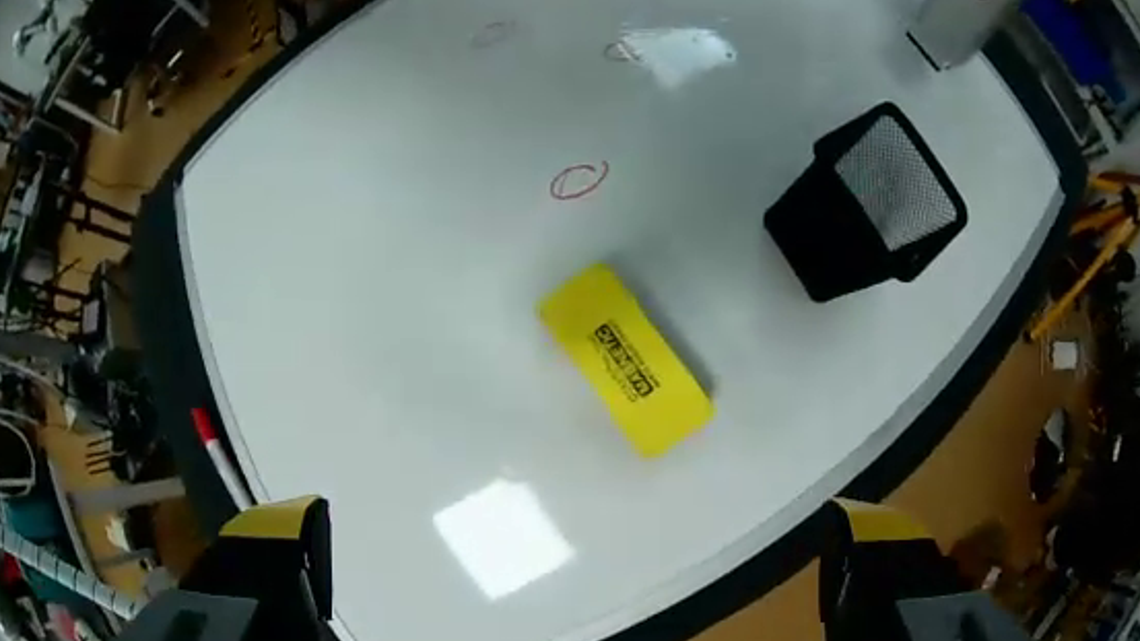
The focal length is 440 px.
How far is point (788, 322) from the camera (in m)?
0.255
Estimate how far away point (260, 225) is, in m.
0.301
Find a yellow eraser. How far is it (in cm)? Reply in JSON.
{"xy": [658, 402], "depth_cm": 23.2}
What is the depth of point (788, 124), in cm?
27.2
